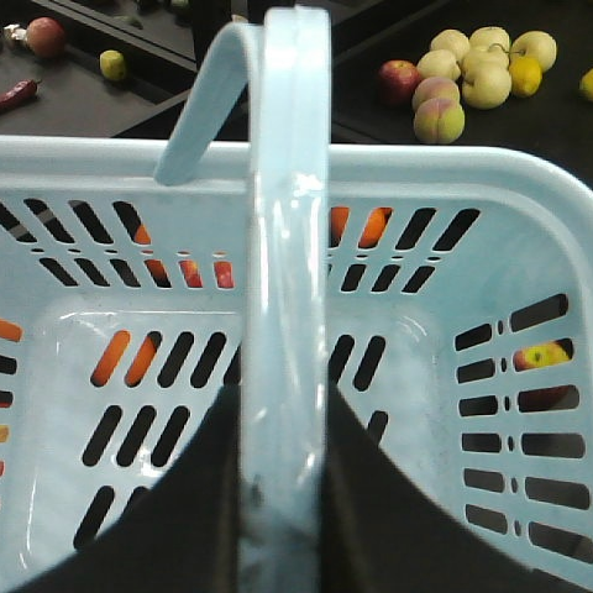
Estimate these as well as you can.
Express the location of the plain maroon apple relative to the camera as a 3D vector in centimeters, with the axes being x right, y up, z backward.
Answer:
22.0, 35.8, -111.2
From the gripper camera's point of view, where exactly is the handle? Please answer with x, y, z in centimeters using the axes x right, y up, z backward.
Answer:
0.1, 3.7, -10.5
